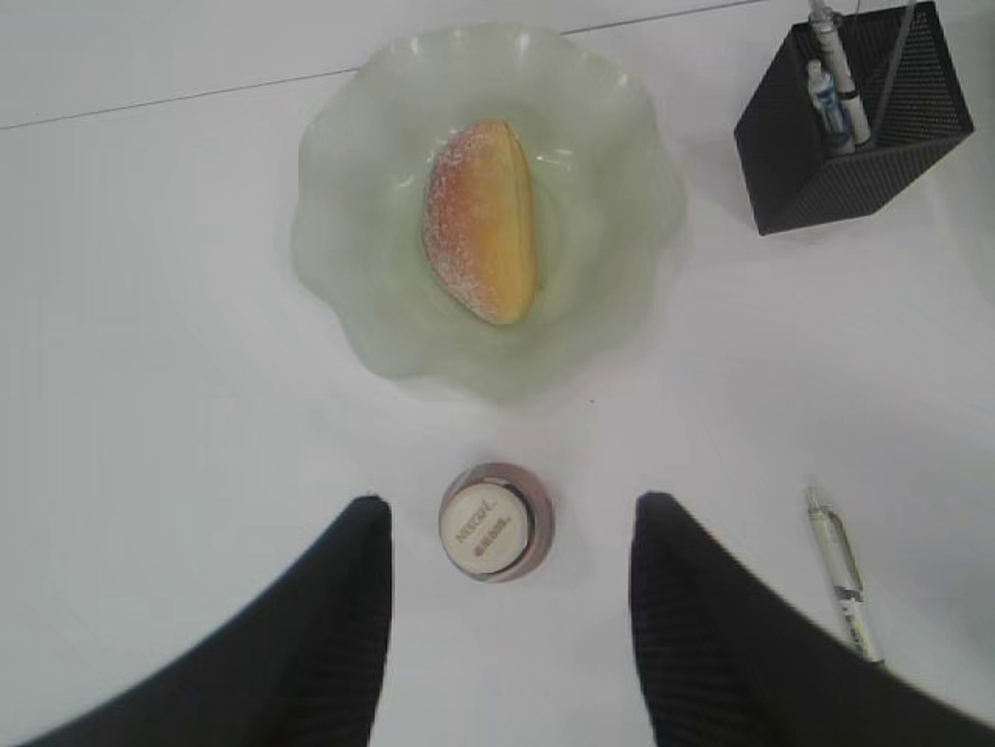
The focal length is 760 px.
Please estimate the real-world length of the bread, taking its longest visible dimension.
108 millimeters
Of the two, the pen holder and the plate, which one is farther back?
the plate
How wide is the bread where the fingers would close on it?
61 millimeters
Compute the norm of the vector from the bread at (478, 195) to the plate at (607, 182).
90 millimeters
Work out how far the bread is from the camera's viewpoint.
414 millimeters
